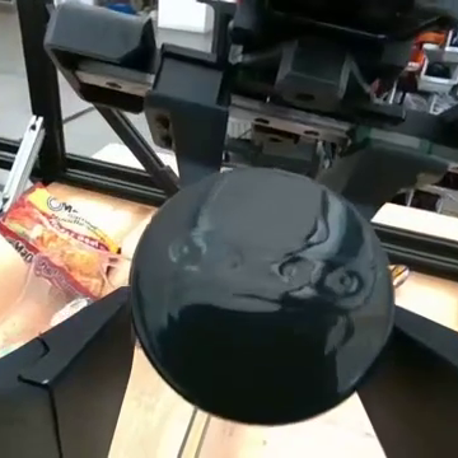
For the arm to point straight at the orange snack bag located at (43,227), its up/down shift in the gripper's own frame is 8.9 cm down.
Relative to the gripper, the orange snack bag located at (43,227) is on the left.
